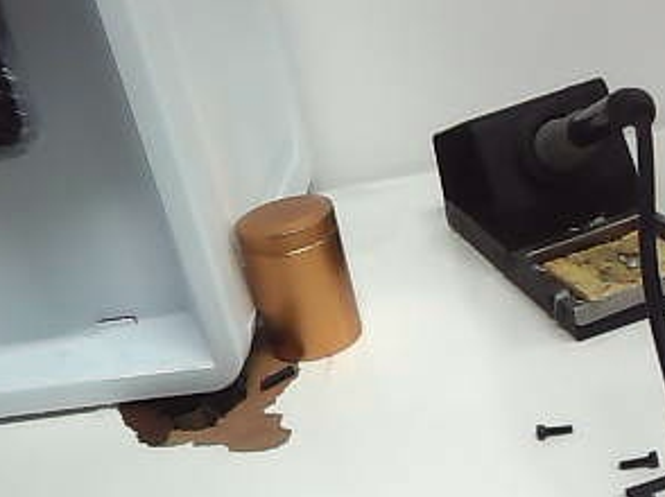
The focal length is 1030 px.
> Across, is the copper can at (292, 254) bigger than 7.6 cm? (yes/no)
no
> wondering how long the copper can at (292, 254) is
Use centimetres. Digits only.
7.5
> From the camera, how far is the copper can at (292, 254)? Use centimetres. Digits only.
45.2
